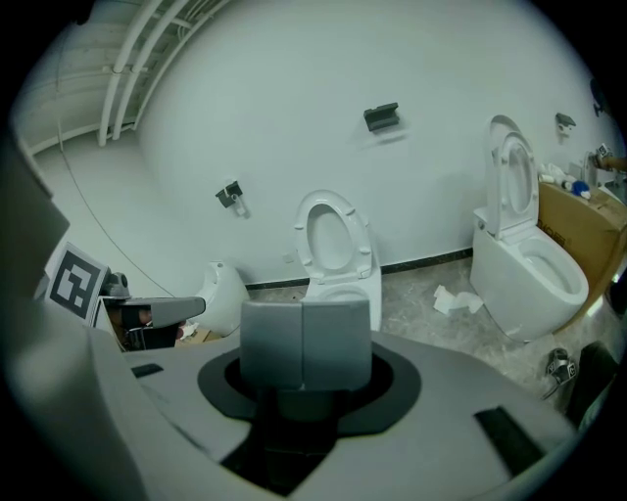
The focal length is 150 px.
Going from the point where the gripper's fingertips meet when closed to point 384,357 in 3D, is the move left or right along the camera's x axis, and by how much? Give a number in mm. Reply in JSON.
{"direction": "right", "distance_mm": 45}

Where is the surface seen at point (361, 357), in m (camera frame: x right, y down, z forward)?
(0.025, 0.055, 0.063)

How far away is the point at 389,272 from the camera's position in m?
1.12

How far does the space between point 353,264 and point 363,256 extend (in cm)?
6.4

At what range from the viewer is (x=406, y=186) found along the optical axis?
75.0cm

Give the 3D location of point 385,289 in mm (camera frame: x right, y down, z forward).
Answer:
(544, 295, 1024)

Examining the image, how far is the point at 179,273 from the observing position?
1355 mm

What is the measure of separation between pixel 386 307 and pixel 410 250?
1.484 ft

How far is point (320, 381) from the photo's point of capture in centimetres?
6.0

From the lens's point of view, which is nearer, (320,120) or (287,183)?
(320,120)

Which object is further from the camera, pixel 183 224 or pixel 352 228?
pixel 183 224

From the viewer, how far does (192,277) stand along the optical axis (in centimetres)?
148.3

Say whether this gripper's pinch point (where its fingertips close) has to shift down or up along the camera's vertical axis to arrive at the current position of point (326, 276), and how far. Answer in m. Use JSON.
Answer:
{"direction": "down", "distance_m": 0.084}

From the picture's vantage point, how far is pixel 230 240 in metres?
1.33

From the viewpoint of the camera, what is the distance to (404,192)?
773 millimetres

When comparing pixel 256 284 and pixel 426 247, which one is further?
pixel 256 284

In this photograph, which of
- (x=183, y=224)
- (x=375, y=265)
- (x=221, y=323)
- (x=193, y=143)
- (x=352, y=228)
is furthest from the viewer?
(x=183, y=224)

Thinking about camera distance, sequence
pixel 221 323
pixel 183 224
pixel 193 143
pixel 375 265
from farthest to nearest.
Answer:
pixel 183 224, pixel 221 323, pixel 193 143, pixel 375 265

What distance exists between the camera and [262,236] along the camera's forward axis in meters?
1.22

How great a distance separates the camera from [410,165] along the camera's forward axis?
67.9 centimetres

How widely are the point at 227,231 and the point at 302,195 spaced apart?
82.9 cm

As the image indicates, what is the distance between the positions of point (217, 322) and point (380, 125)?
1816 mm

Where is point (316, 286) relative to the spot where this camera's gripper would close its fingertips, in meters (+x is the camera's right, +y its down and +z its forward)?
(0.027, 0.142, 0.670)

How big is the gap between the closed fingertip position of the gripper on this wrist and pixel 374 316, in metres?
0.50

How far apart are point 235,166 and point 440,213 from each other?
143.9 centimetres

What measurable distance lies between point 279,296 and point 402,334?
1116 millimetres

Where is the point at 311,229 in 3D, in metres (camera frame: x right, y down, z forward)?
(-0.010, -0.099, 0.707)
